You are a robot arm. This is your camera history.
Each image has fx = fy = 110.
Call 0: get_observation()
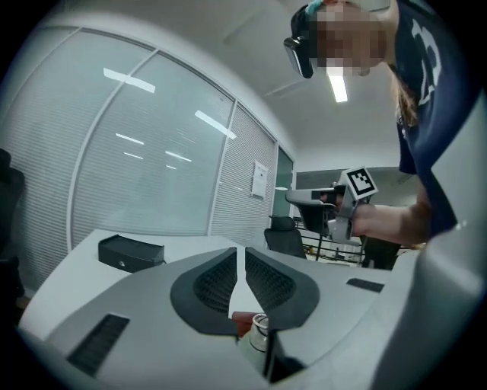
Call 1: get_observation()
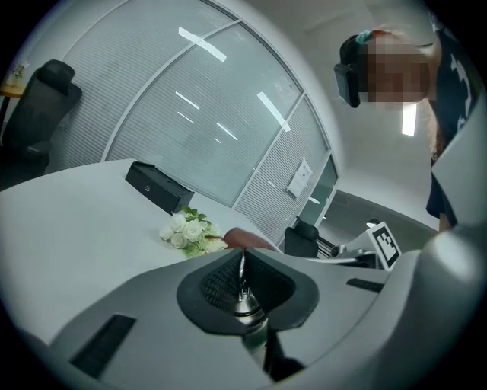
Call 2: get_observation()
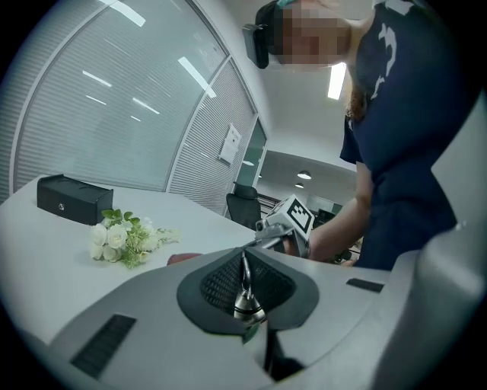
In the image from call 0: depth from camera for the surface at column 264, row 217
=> Maybe 68.1 inches.
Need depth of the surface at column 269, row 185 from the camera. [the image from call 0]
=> Close to 72.3 inches.
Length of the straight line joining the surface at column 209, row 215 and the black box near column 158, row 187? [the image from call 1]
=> Straight line: 11.5 inches.
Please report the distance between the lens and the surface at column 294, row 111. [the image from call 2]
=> Looks like 102.7 inches.
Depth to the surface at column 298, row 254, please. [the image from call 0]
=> 37.9 inches or so.
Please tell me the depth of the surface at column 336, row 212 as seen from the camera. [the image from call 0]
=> I'd estimate 7.6 inches.
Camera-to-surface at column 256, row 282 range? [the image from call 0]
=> The surface at column 256, row 282 sits about 3.5 inches away.
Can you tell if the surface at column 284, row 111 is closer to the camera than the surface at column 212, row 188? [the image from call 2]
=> No
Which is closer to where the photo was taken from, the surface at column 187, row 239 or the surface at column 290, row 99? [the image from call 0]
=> Should be the surface at column 187, row 239.
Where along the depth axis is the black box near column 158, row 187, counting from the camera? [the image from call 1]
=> Somewhere near 13.5 inches.
